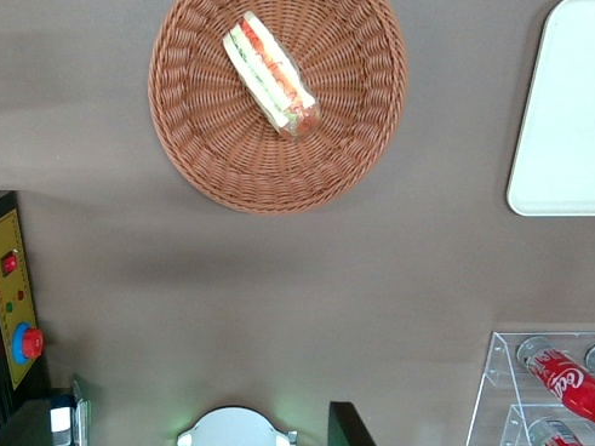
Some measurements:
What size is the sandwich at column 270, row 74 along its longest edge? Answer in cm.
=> 14.5 centimetres
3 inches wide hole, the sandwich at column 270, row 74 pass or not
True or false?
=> true
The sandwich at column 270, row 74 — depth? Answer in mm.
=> 522 millimetres
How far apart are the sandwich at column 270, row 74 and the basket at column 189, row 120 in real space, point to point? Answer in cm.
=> 12.0 centimetres
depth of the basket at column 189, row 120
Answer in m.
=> 0.586 metres
